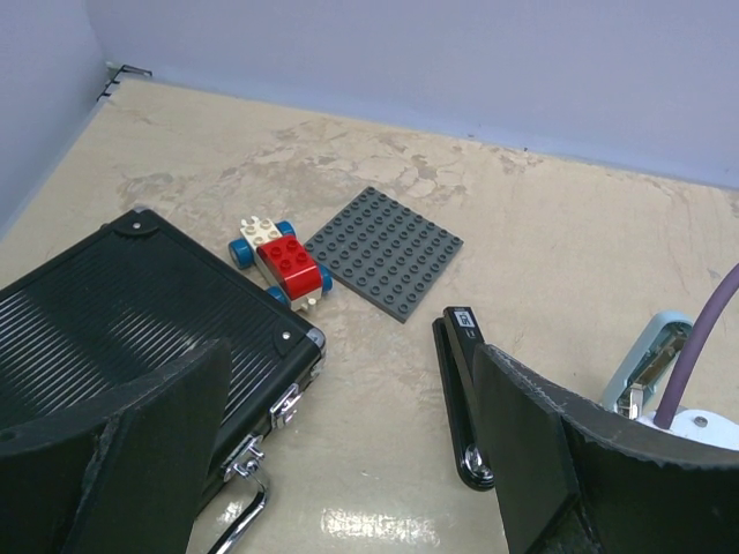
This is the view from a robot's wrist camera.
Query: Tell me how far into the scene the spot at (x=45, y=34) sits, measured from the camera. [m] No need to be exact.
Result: Depth: 0.49m.
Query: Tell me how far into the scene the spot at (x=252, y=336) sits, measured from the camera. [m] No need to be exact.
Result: Depth: 0.32m.
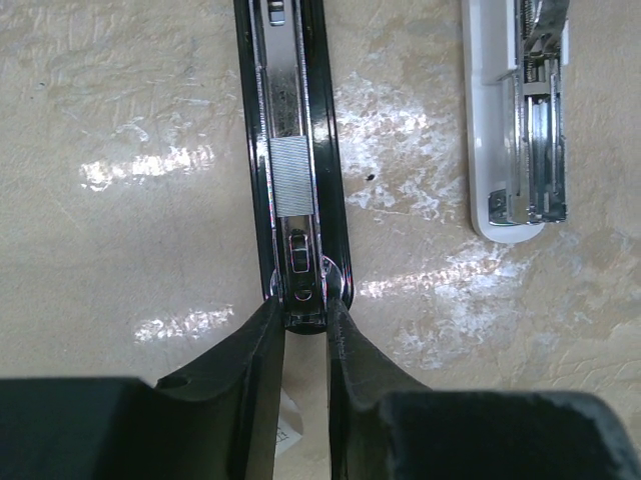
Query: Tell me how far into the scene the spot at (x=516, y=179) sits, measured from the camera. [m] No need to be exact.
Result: Depth: 0.14m.
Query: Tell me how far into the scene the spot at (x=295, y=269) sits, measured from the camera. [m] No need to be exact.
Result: Depth: 0.15m.
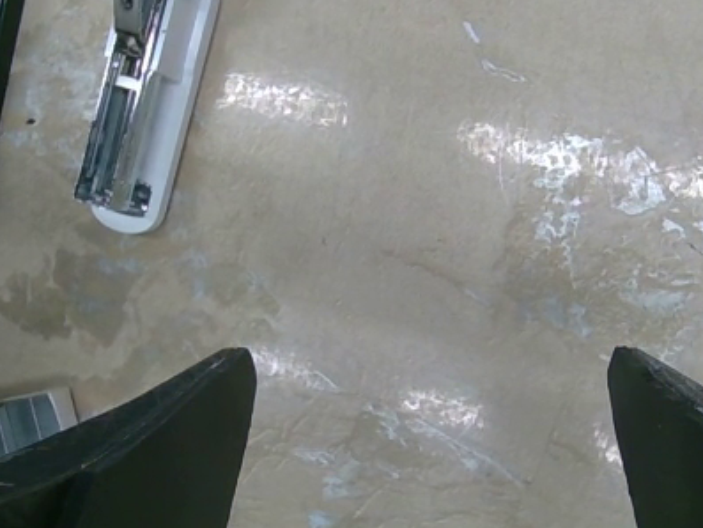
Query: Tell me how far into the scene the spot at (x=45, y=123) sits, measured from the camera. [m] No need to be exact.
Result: Depth: 0.30m.
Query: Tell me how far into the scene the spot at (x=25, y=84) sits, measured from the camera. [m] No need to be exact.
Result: Depth: 0.31m.
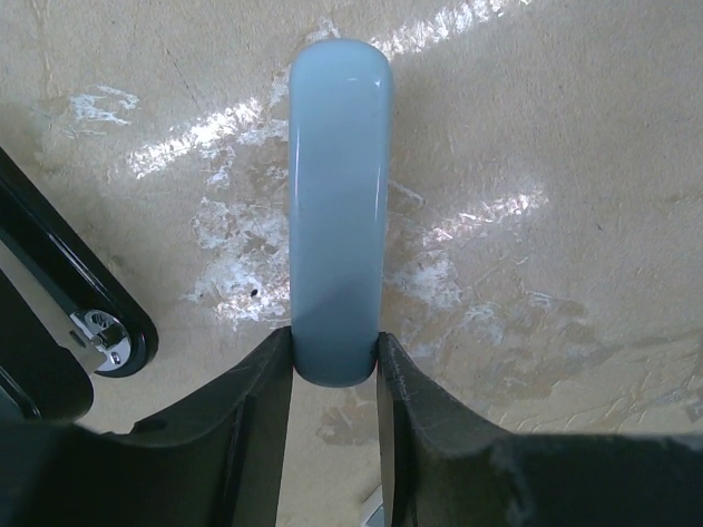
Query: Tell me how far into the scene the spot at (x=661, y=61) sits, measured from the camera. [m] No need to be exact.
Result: Depth: 0.14m.
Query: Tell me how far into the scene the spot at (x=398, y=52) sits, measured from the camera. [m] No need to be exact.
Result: Depth: 0.14m.
